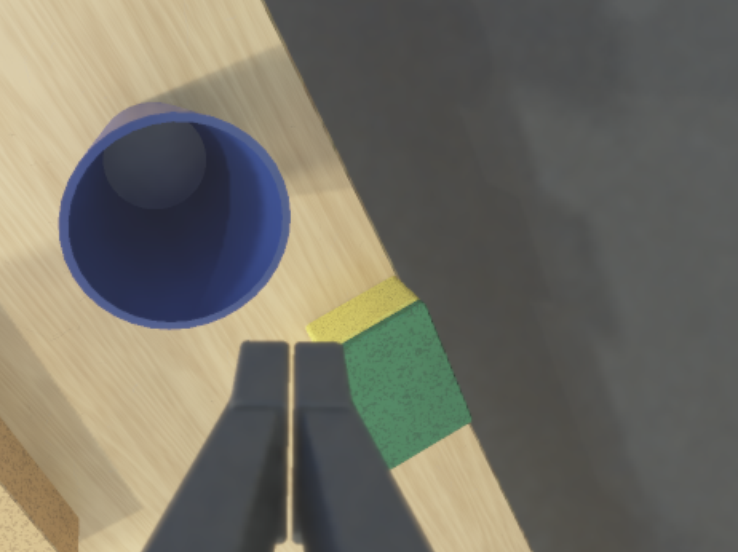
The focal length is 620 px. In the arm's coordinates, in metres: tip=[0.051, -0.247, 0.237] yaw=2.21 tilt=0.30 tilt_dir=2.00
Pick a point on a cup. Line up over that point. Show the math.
Cup: pixel (173, 217)
Going straight down, the gripper lands at: (168, 150)
Error right in the picture: about -0.001 m
Error up in the picture: about -0.030 m
Picture right, in the arm's axes = (cos(yaw), sin(yaw)) = (cos(2.21), sin(2.21)) = (-0.597, 0.803)
Picture up, in the arm's axes = (-sin(yaw), cos(yaw)) = (-0.803, -0.597)
Move = error right * picture right + error up * picture up = -0.001 * (-0.597, 0.803) + (-0.030) * (-0.803, -0.597) = (0.025, 0.017) m
Goal = tip + move = (0.051, -0.247) + (0.025, 0.017) = (0.076, -0.230) m
Length of the move = sqrt(0.025^2 + 0.017^2) = 0.030 m
Already lined up (within 0.02 m)? 0.030 >= 0.02, so no
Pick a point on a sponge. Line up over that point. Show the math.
Sponge: pixel (395, 369)
Going straight down, the gripper lands at: (168, 150)
Error right in the picture: about 0.110 m
Error up in the picture: about -0.118 m
Picture right, in the arm's axes = (cos(yaw), sin(yaw)) = (cos(2.21), sin(2.21)) = (-0.597, 0.803)
Picture up, in the arm's axes = (-sin(yaw), cos(yaw)) = (-0.803, -0.597)
Move = error right * picture right + error up * picture up = 0.110 * (-0.597, 0.803) + (-0.118) * (-0.803, -0.597) = (0.029, 0.159) m
Goal = tip + move = (0.051, -0.247) + (0.029, 0.159) = (0.080, -0.088) m
Length of the move = sqrt(0.029^2 + 0.159^2) = 0.162 m
Already lined up (within 0.02 m)? 0.162 >= 0.02, so no
